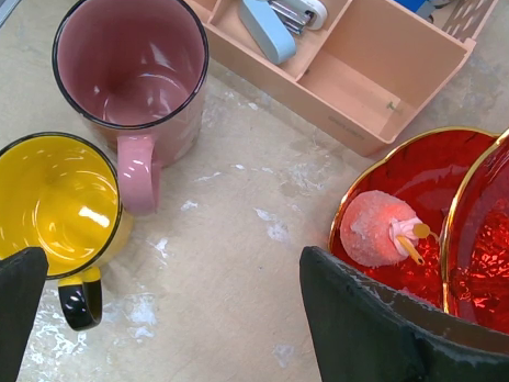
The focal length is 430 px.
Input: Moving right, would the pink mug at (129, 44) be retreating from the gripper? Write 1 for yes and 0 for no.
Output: 0
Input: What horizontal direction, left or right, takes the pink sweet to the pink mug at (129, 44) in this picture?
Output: left
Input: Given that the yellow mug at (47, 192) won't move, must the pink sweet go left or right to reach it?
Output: left
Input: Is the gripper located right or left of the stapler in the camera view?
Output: left
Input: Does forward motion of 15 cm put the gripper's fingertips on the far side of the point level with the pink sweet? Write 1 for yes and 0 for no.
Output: 1
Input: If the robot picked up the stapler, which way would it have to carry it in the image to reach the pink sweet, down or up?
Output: down
